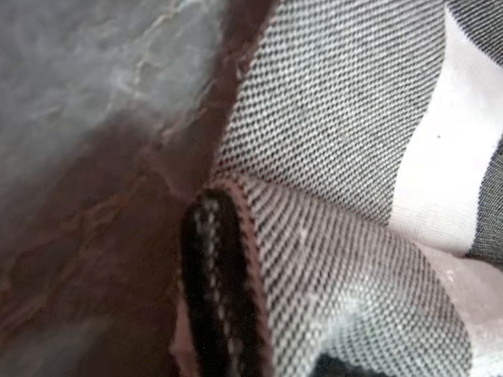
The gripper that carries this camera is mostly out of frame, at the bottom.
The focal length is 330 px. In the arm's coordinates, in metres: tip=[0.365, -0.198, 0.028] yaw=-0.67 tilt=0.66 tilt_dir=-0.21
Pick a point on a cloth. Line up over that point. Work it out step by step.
Cloth: at (351, 116)
Spot straight below the gripper: (234, 338)
Gap right in the image ≈ 0.032 m
Gap up in the image ≈ 0.066 m
Image right, in the arm's axes = (cos(yaw), sin(yaw)) = (cos(-0.67), sin(-0.67)) = (0.784, -0.621)
Image up, in the arm's axes = (-sin(yaw), cos(yaw)) = (0.621, 0.784)
Move = gap right × image right + gap up × image up = 0.032 × (0.784, -0.621) + 0.066 × (0.621, 0.784) = (0.066, 0.032) m
New position = tip + move = (0.365, -0.198) + (0.066, 0.032) = (0.431, -0.166) m
Length of the move = √(0.066² + 0.032²) = 0.073 m
Already lined up (within 0.02 m)? 0.073 ≥ 0.02, so no
